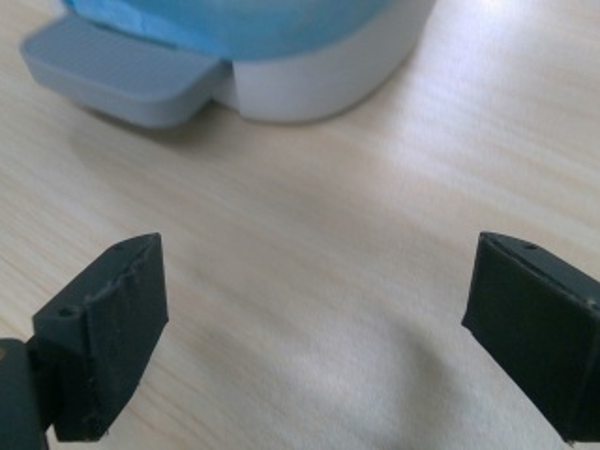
Along the camera's viewing axis, the grey pedal at column 149, row 81 is 129 millimeters out.
The actual length of the grey pedal at column 149, row 81 is close to 68 millimeters.
